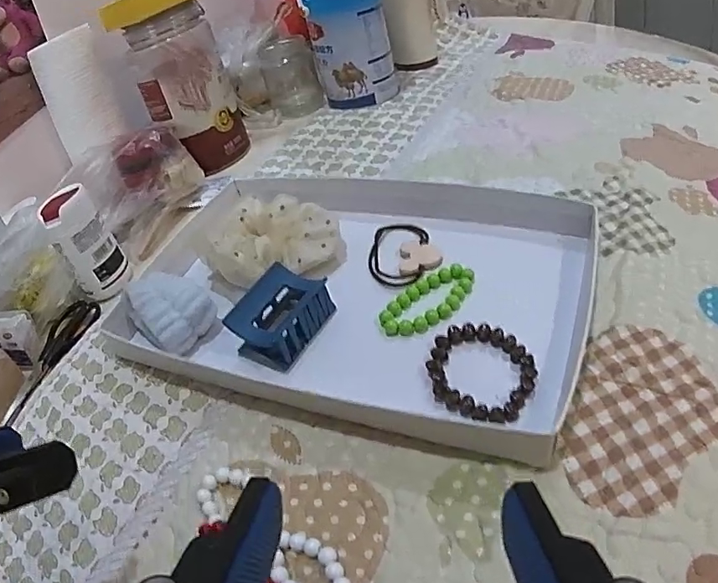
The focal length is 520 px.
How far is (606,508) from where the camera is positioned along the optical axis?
0.218 metres

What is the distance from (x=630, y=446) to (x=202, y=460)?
0.830ft

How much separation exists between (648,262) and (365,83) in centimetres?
43.3

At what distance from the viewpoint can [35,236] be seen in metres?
0.433

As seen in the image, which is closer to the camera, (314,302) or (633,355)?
(633,355)

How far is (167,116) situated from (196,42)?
0.094m

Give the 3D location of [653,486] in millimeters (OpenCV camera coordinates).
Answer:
(153, 97, 220)

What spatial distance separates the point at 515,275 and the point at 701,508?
203 millimetres

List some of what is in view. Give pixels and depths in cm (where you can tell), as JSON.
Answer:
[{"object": "white bead bracelet", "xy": [318, 562]}, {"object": "white tray", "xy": [582, 323], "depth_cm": 27.8}, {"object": "quilted counter", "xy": [704, 256], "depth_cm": 33.2}, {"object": "dark bead bracelet", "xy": [482, 375]}]

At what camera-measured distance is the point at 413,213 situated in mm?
427

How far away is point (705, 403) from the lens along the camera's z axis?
0.802 ft

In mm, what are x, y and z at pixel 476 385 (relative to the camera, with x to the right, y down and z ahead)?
(68, 54, 290)

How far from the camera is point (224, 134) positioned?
0.589m

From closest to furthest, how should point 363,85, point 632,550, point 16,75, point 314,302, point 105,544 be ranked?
point 632,550, point 105,544, point 314,302, point 16,75, point 363,85

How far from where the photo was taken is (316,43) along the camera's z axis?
610 millimetres

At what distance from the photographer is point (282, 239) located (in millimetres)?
393

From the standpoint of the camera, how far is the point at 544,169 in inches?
17.91

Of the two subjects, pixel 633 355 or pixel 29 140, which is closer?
pixel 633 355
